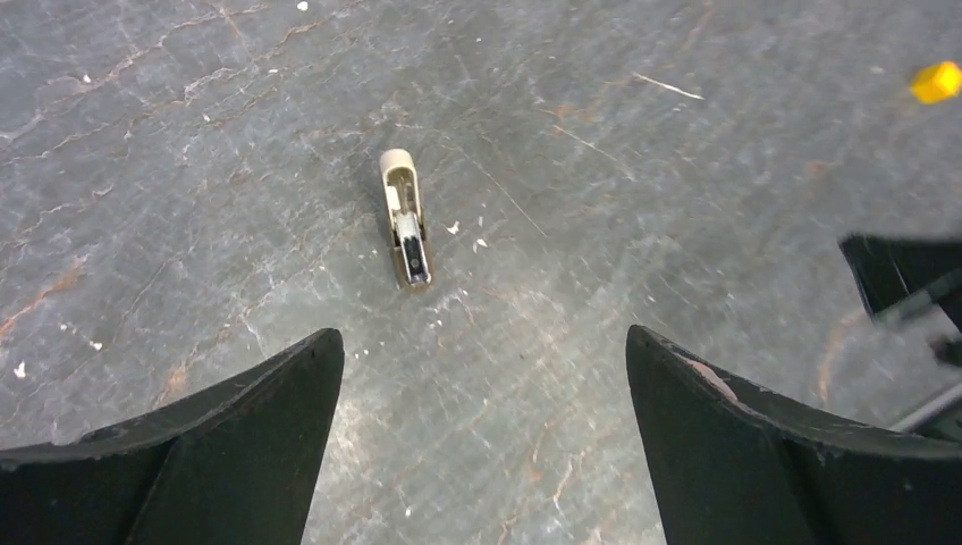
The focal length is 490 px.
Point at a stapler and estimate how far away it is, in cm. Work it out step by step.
Position in the image: (406, 219)
Edges: (388, 221), (423, 215)
Size in the image = √((423 − 388)² + (221 − 215)²) = 36 px
Physical size ≈ 2.7 cm
Distance = focal length × physical size ÷ size in the image = 490 × 2.7 ÷ 36 = 36.8 cm
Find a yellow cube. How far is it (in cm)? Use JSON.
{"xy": [937, 82], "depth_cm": 46.6}
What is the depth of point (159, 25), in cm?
34.7
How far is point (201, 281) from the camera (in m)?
0.354
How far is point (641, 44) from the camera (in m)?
0.426
